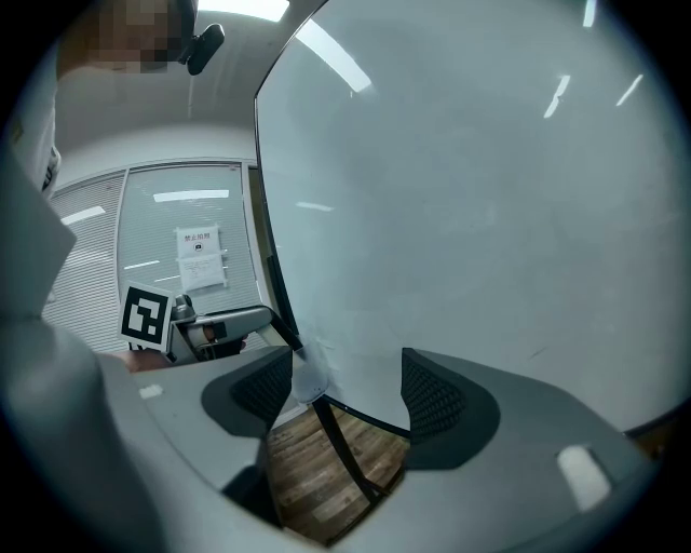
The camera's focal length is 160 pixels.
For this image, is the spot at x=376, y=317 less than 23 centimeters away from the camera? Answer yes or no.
yes
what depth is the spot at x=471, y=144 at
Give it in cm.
8.1 centimeters
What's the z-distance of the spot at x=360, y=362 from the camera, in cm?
20.3 centimeters
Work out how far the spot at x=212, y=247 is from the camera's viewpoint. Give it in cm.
101.6 centimeters
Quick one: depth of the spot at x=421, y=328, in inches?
5.4 inches
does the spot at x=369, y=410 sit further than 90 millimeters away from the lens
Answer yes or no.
yes
